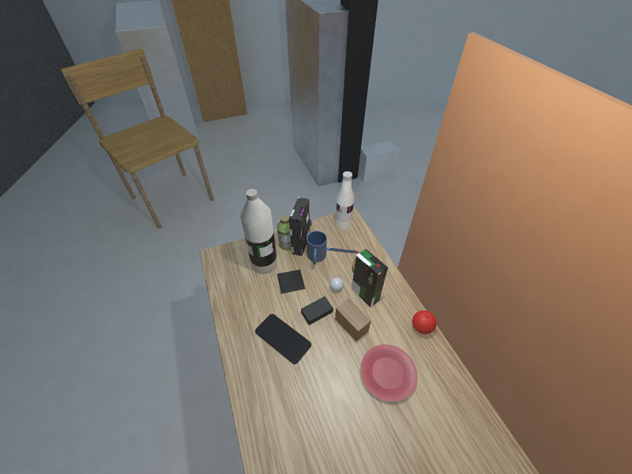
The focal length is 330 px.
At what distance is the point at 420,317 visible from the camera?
0.926m

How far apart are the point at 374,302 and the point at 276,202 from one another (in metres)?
1.395

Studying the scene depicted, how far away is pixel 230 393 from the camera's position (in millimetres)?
846

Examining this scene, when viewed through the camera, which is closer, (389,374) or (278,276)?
(389,374)

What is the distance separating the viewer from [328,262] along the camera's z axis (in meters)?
1.127

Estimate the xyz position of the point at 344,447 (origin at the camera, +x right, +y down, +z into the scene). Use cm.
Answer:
(6.6, 48.4, 76.7)

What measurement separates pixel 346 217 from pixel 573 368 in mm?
798

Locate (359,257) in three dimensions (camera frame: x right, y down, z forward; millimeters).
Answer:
(121, 58, 923)

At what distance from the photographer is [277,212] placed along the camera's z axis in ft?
7.216

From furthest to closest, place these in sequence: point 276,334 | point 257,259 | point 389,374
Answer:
point 257,259
point 276,334
point 389,374

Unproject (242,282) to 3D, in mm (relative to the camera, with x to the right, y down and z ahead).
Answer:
(-235, 146, 1073)

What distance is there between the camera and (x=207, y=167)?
2.531 m

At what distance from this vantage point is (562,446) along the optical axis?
3.476 ft

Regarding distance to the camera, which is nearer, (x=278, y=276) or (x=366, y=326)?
(x=366, y=326)

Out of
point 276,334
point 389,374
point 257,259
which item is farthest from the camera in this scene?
point 257,259

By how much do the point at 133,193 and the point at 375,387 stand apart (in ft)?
6.861

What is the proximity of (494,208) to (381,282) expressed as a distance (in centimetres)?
45.5

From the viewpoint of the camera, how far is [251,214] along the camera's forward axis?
0.912 m

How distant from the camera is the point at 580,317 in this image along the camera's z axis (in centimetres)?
88.1

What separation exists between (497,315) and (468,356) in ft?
1.060

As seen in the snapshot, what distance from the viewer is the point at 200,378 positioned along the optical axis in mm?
1479

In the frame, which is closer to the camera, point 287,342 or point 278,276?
point 287,342

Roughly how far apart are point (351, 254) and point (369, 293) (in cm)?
20.8
